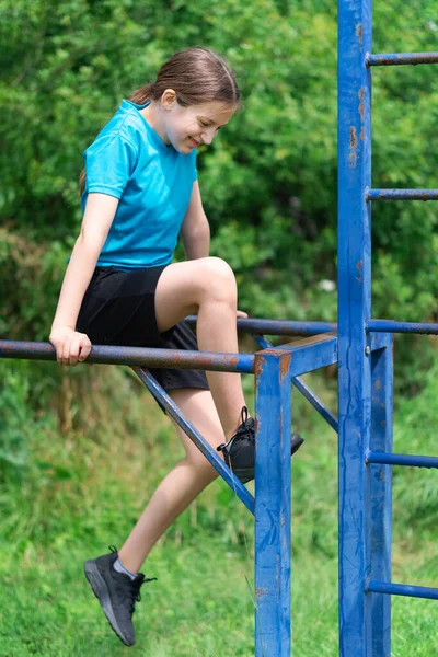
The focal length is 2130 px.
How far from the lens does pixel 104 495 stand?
8.95m

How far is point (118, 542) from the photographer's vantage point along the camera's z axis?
8.42 metres

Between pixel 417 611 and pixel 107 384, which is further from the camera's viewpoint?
pixel 107 384

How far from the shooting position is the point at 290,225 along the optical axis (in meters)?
11.9

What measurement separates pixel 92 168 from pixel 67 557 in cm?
313

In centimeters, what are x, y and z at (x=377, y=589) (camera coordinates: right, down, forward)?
(36, 60, 490)

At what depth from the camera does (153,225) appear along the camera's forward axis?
18.5 feet

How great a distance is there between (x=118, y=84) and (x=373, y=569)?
4.64m

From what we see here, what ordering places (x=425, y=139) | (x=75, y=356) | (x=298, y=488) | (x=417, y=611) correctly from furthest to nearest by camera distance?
(x=425, y=139), (x=298, y=488), (x=417, y=611), (x=75, y=356)

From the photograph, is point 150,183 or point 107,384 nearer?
point 150,183

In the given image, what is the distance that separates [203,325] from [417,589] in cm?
82

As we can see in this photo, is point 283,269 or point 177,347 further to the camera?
point 283,269

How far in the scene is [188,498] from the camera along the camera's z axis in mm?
5746

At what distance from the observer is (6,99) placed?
9.08 metres

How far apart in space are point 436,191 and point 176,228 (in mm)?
1439

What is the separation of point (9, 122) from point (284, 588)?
526 cm

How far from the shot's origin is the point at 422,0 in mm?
11180

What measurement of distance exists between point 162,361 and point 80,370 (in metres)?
5.06

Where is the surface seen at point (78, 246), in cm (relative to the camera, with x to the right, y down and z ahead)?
(-33, -19, 504)

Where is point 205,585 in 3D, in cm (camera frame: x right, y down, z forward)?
(-5, 94, 781)

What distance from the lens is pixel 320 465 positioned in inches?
375

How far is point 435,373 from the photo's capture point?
1077cm

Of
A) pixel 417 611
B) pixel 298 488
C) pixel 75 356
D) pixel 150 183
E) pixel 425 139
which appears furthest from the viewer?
pixel 425 139
